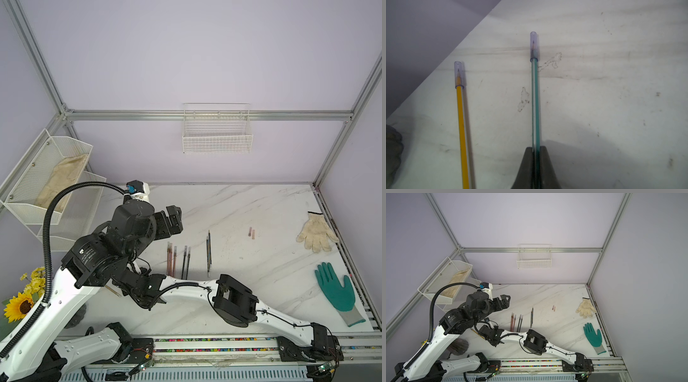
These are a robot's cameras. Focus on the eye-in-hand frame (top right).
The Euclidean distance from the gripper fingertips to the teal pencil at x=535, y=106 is 4.2 centimetres.
